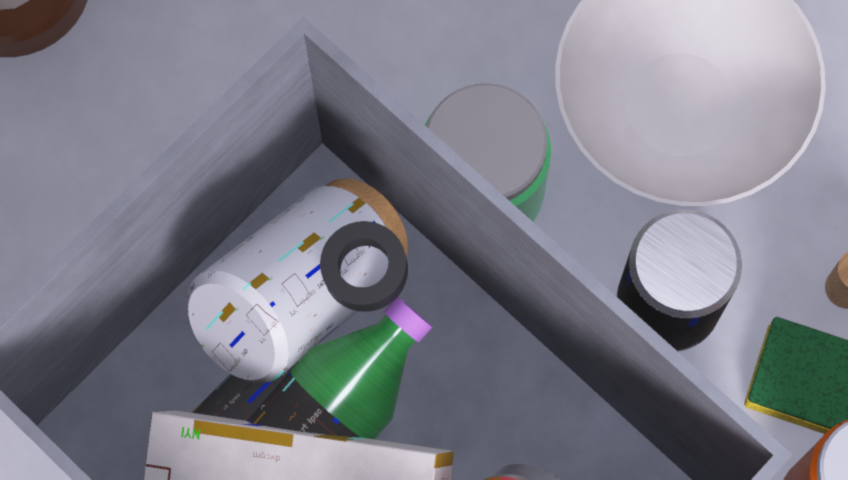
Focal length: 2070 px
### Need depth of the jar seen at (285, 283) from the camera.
1.30 metres

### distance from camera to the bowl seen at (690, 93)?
1.50 metres

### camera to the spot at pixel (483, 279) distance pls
1.44 metres

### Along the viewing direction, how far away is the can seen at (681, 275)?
1.35 metres

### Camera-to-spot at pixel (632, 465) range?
1.43 metres

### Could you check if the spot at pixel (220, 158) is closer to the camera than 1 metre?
No

